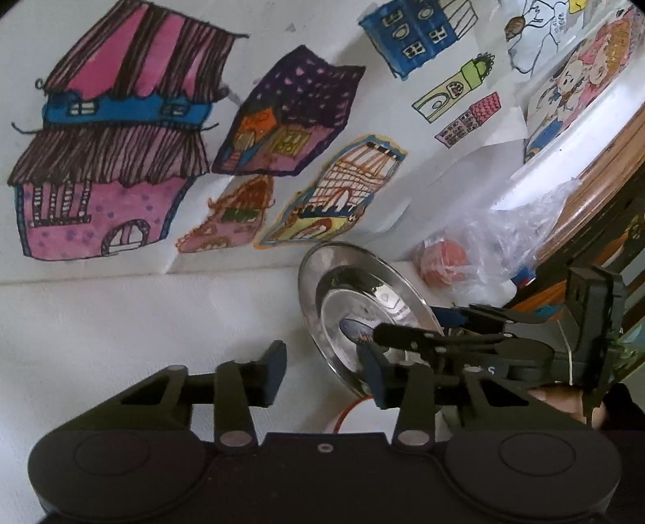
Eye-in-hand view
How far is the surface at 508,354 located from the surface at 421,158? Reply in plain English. Roughly 149 mm in a straight line.
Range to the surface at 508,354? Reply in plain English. I'd say 154 mm.
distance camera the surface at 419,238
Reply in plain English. It's 378 mm away.
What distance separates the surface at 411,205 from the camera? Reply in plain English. 280 mm or so.
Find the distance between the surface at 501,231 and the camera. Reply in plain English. Depth: 353 mm.
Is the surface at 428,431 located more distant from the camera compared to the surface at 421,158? no
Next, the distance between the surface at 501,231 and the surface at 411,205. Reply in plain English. It's about 169 mm.
